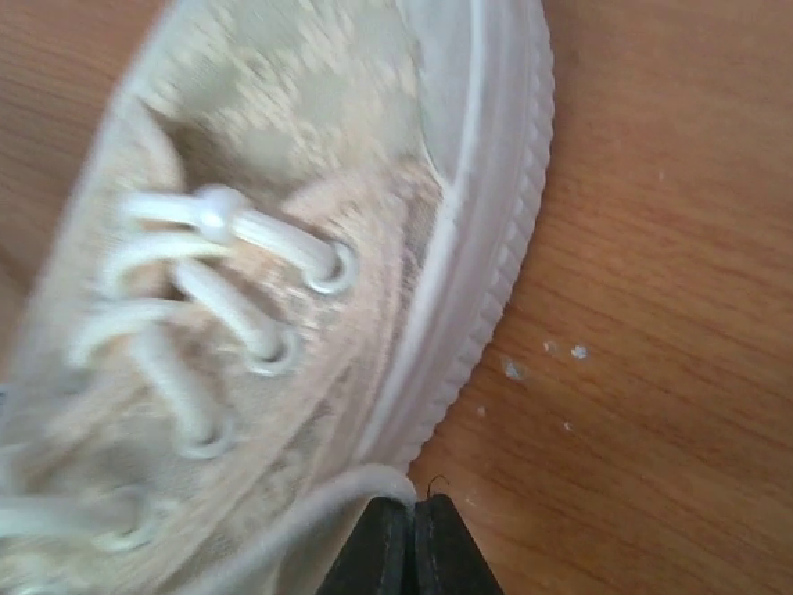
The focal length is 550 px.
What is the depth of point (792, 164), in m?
0.116
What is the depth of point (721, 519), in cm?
10.9
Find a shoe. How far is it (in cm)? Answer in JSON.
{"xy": [271, 297], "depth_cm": 8.9}
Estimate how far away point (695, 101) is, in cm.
12.4
